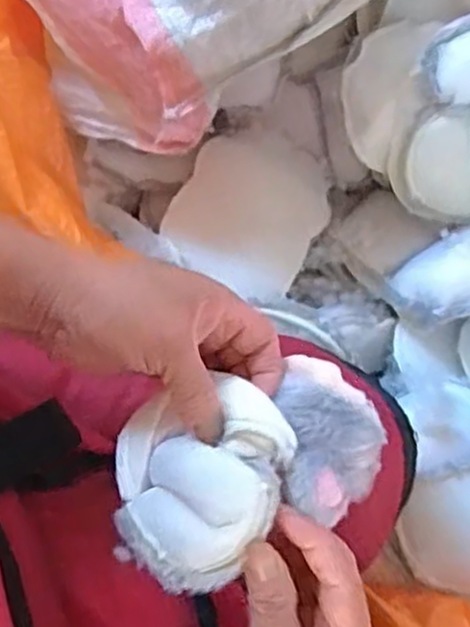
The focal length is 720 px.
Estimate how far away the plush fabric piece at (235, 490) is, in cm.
36.0
